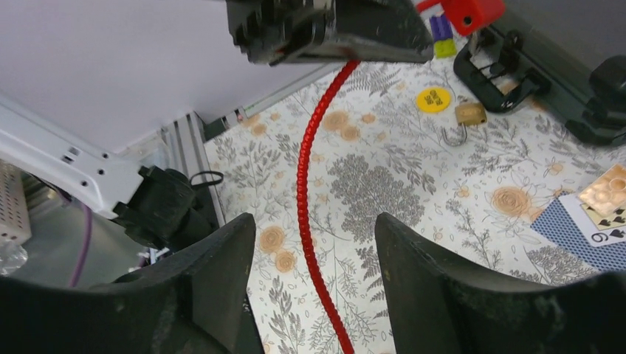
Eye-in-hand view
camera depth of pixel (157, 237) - 36.8 centimeters
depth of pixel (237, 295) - 11.5 centimeters
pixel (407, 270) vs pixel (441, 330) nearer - pixel (441, 330)
